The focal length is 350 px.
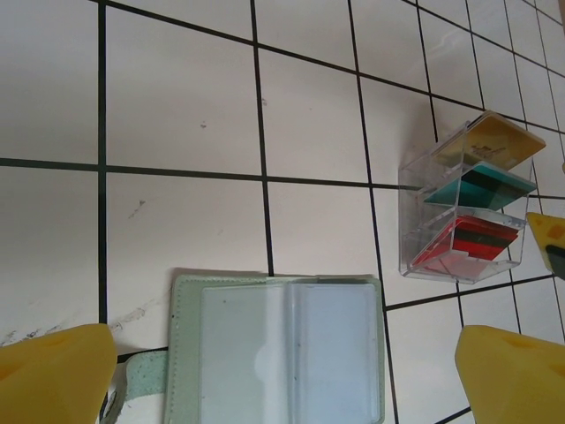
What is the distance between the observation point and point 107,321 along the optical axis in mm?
177

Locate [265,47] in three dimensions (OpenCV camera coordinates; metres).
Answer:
(-0.011, -0.122, 0.255)

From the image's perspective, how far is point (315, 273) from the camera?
247mm

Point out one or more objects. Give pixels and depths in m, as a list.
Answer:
- card holder (278,353): 0.219 m
- table (177,106): 0.213 m

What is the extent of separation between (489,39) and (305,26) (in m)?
0.303

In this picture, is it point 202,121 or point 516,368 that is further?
point 202,121

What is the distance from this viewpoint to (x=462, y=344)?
0.092 m

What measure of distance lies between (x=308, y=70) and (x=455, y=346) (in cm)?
27.1

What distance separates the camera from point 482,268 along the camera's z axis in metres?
0.299

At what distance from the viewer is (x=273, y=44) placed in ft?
0.850

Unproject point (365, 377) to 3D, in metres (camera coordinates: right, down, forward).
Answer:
(0.061, 0.118, 0.251)

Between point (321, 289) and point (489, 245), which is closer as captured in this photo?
point (321, 289)

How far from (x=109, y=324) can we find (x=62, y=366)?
113 millimetres

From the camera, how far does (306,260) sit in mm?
245

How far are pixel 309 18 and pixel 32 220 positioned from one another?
0.245m

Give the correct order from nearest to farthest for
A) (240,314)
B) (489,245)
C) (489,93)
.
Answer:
(240,314), (489,245), (489,93)

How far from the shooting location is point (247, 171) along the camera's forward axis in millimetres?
232

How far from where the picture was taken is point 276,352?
21.9 centimetres
